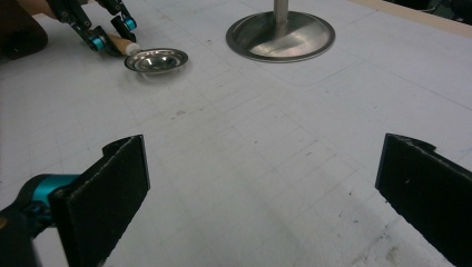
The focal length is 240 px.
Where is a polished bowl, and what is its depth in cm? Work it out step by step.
Pixel: (159, 60)
Endpoints: (125, 60), (186, 60)
Size in the image = 186 − 125 = 61 px
Actual size ≈ 7.5 cm
Distance from the camera = focal length × actual size / size in the image = 240 × 7.5 / 61 = 29.5 cm
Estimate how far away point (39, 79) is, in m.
0.304
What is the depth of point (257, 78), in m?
0.267
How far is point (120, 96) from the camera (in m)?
0.265
